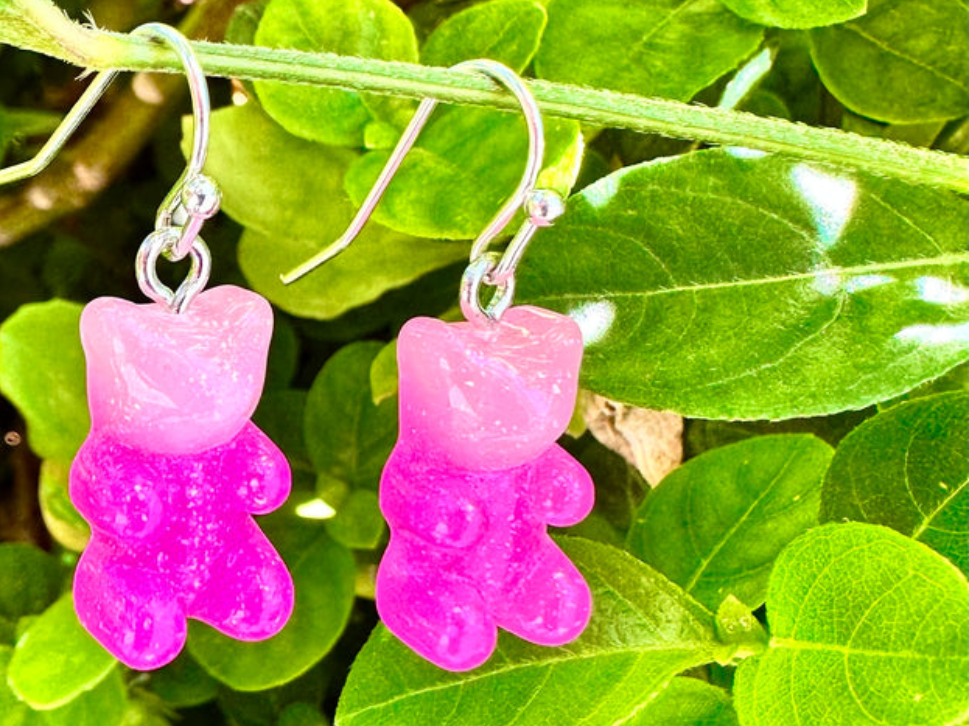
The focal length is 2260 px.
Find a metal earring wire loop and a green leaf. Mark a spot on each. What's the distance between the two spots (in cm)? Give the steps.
Metal earring wire loop: pixel (185, 191), depth: about 12.7 cm
Green leaf: pixel (524, 683), depth: about 12.8 cm
Offset across the image: about 3.4 cm
Depth offset = 12.8 - 12.7 = 0.1 cm
Total distance = sqrt(offset across the image^2 + depth offset^2) = sqrt(3.4^2 + 0.1^2) = 3.4 cm
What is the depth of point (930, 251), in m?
0.131
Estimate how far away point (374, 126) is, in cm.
13.8
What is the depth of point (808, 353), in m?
0.128
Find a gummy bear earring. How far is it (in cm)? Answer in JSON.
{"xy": [174, 431], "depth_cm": 12.3}
